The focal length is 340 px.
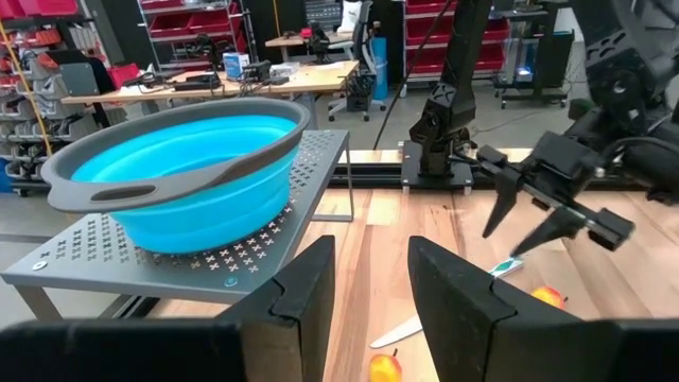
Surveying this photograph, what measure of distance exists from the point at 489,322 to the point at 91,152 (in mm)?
336

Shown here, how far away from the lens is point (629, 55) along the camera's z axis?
0.34 m

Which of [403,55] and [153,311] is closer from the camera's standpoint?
[153,311]

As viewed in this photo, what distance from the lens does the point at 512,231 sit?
1.649 feet

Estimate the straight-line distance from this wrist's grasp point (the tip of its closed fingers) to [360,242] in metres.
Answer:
0.41

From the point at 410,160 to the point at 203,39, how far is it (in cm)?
235.4

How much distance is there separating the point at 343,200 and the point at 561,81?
3890mm

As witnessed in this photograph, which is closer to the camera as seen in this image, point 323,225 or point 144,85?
point 323,225

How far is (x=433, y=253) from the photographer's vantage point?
90 mm

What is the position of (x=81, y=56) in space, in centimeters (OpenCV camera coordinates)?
(-161.7, -85.2, 210.3)

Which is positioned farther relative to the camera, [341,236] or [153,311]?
[341,236]

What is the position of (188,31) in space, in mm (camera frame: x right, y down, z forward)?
(-1911, -2024, 4226)

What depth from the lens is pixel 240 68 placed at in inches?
82.70

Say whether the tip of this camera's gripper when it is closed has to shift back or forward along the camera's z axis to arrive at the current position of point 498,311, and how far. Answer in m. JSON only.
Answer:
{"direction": "back", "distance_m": 0.049}

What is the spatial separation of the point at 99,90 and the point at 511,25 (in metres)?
3.81

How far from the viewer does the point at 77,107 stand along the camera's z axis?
237.7 cm

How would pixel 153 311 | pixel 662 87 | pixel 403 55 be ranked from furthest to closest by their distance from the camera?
pixel 403 55, pixel 153 311, pixel 662 87

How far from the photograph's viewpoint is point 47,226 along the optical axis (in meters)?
2.33

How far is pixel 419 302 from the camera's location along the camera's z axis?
9.4cm

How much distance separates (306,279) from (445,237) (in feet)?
1.52

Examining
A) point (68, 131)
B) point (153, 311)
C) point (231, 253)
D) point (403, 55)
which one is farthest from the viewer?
point (403, 55)

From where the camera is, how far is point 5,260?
203.6cm

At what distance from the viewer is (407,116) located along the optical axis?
3530mm

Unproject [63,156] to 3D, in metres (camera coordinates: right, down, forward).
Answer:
(-0.213, -0.029, 0.259)

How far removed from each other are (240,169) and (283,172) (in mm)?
56

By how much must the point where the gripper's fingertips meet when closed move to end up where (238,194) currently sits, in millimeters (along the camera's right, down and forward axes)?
(-81, -19, 123)

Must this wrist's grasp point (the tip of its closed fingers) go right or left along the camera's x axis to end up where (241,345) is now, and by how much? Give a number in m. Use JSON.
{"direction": "left", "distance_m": 0.020}
